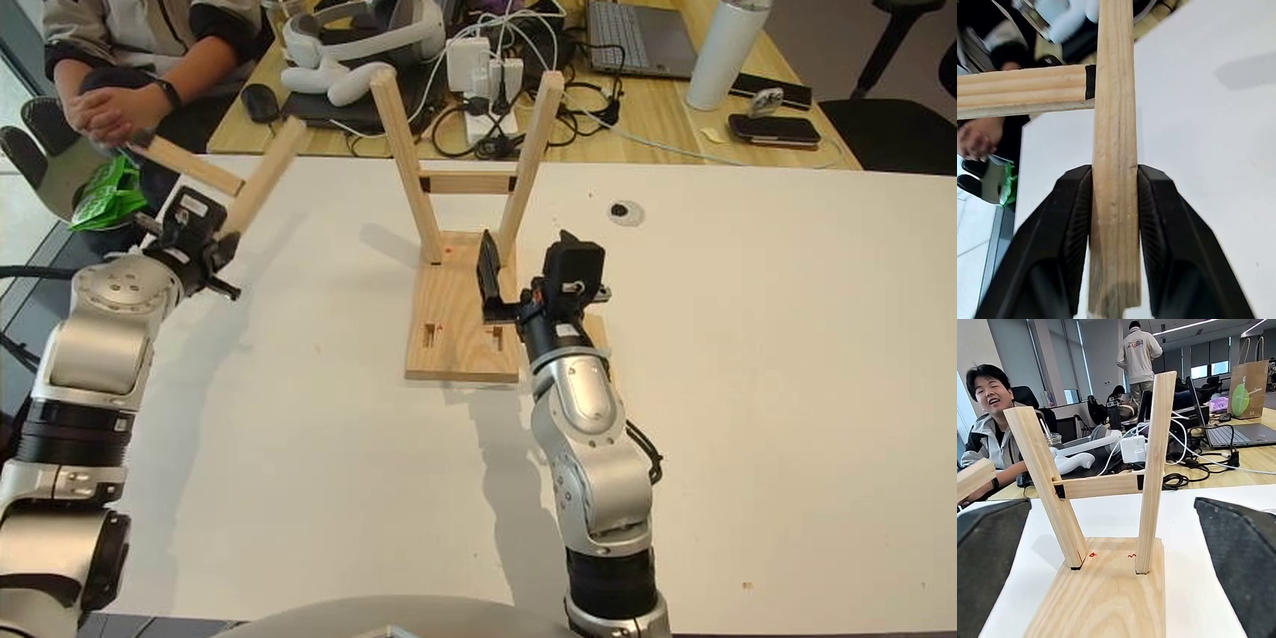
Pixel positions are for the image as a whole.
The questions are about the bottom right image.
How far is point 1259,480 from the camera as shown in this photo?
46.7 cm

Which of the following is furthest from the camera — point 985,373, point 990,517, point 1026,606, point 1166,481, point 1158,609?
point 985,373

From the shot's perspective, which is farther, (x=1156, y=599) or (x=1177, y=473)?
(x=1177, y=473)

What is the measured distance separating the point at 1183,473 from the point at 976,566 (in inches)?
22.27

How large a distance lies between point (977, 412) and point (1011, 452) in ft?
1.827

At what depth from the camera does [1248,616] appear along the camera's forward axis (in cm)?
6.1

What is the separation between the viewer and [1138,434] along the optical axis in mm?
644

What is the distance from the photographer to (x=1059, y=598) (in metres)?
0.225

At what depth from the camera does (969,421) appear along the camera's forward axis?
1.352 meters

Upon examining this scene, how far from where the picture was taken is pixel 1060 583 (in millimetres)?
246

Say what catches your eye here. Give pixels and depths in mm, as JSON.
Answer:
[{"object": "standing legs", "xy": [1151, 472], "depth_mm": 213}]

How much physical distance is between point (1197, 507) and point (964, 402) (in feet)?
5.468

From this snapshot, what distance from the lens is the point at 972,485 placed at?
21.0 cm

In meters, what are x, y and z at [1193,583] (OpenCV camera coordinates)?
(0.095, 0.130, 0.243)

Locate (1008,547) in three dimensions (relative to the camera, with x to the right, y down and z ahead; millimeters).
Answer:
(-42, 27, 76)

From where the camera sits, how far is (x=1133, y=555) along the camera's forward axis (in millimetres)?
271

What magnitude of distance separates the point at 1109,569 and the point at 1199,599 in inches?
4.31

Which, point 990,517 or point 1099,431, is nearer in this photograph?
point 990,517
